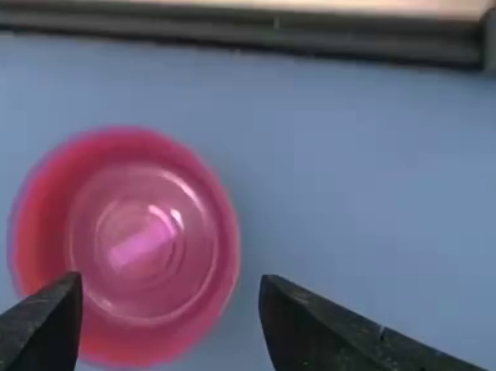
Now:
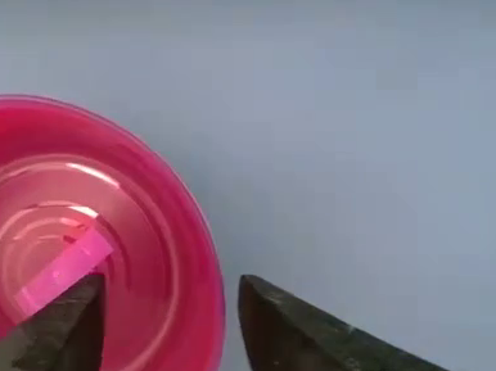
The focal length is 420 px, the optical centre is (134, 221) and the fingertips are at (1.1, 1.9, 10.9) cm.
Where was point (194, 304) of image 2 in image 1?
[222, 282]
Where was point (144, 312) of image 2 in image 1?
[190, 279]
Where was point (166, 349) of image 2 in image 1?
[197, 308]
